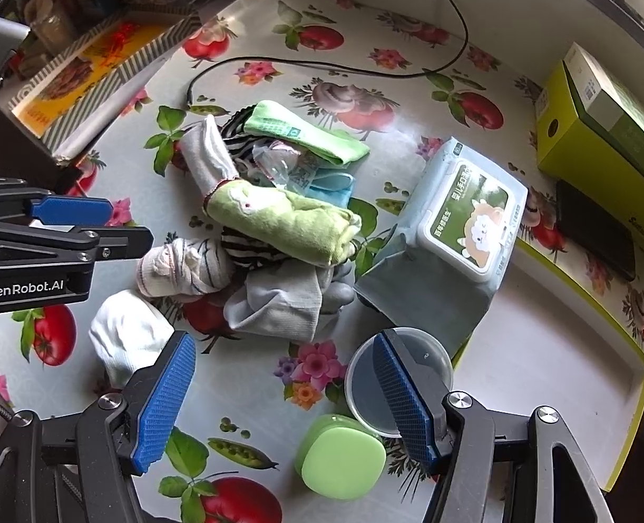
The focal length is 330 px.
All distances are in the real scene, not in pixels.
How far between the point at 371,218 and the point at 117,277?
0.245 metres

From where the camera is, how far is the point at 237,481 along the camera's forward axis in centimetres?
20.9

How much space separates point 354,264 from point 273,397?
12.8 centimetres

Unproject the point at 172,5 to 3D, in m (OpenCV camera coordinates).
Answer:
(-0.250, -0.459, 0.396)

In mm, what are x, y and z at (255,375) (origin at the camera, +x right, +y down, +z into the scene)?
(-51, 90, 240)

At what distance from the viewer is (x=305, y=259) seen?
21.3cm

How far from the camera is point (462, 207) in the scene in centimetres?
22.3

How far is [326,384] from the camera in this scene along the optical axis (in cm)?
24.1

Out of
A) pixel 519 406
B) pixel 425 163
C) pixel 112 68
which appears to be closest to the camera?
pixel 519 406

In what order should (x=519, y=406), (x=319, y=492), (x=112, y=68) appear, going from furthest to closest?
(x=112, y=68), (x=519, y=406), (x=319, y=492)

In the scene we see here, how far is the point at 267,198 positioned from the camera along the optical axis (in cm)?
23.3

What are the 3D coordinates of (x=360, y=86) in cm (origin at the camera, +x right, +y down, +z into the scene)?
(5.2, -21.1, 35.3)

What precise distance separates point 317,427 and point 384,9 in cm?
59.1

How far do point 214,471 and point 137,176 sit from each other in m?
0.299

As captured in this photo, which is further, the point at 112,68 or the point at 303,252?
the point at 112,68

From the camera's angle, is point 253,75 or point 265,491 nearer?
point 265,491

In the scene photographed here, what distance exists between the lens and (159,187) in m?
0.295

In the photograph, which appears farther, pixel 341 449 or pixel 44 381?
pixel 44 381

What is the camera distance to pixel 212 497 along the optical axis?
20.1cm

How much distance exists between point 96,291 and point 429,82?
0.462 m

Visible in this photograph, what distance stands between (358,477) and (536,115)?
486 millimetres

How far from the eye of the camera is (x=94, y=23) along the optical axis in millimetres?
397

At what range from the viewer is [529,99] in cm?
37.9
